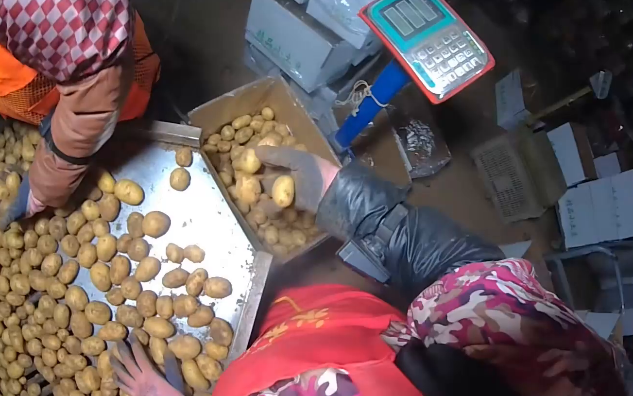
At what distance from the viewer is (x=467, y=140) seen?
1.466 m

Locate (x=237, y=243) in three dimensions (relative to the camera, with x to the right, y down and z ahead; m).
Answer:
(-0.152, 0.087, 0.555)

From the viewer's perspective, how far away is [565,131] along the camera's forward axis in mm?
1364

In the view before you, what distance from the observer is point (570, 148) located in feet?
4.493

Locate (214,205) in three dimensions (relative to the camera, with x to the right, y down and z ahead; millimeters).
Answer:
(-194, 14, 551)

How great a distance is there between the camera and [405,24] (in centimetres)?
47.5

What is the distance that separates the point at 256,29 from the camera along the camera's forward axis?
1.037 metres

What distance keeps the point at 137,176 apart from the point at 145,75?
0.198 m

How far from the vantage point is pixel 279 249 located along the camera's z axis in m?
0.769

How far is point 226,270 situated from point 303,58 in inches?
31.94

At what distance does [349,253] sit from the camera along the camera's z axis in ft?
1.172

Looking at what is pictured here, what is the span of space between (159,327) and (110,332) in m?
0.102

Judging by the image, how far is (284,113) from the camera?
2.666 ft

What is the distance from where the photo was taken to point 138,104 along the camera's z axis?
0.469 metres

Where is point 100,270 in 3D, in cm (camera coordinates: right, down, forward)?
(-39.3, 12.8, 42.8)
